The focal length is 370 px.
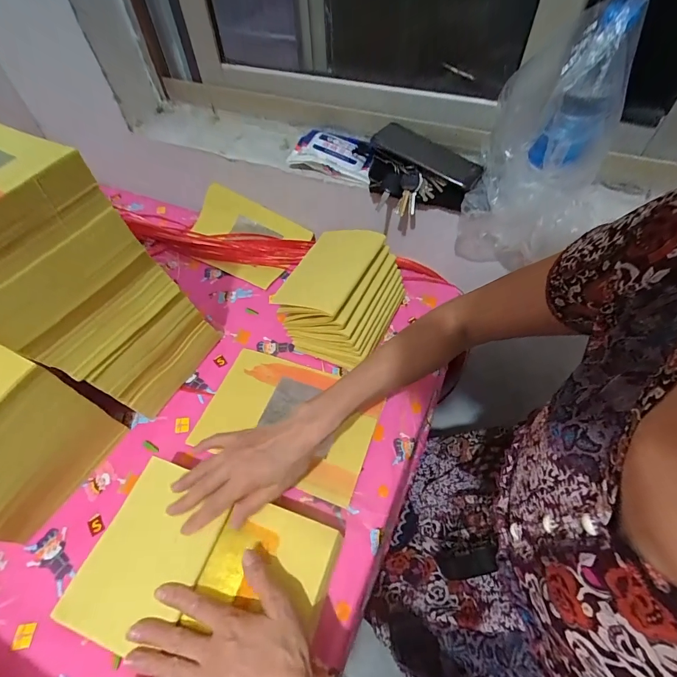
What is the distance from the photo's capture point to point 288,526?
0.39m

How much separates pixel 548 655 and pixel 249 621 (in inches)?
9.57

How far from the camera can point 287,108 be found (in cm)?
68.8

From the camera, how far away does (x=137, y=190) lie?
0.95 meters

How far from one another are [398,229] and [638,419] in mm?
471

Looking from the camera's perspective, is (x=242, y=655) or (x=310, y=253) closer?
(x=242, y=655)

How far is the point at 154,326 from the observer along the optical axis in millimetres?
465

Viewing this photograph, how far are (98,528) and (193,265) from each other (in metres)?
0.45

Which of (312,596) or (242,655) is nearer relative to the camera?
(242,655)

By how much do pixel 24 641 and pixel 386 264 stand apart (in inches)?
23.21

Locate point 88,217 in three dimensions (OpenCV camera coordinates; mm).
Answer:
(-242, -117, 354)

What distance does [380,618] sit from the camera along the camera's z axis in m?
0.53

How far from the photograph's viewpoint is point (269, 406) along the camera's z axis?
0.51 m

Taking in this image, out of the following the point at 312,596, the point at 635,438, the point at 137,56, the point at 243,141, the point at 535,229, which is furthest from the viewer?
the point at 137,56

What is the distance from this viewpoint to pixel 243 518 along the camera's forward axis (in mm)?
391

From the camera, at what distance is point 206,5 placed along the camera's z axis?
2.216 ft

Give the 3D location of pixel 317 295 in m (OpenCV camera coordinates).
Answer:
(-0.031, -0.063, 0.536)

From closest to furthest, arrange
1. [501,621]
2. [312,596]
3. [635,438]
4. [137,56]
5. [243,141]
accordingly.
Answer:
[635,438], [312,596], [501,621], [243,141], [137,56]

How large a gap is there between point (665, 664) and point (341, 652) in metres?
0.28

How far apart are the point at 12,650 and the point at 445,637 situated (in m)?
0.47

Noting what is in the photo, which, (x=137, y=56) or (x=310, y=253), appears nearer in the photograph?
(x=310, y=253)

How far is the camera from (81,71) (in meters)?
0.71

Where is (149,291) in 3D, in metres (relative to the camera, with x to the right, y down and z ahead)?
(-0.230, -0.057, 0.446)
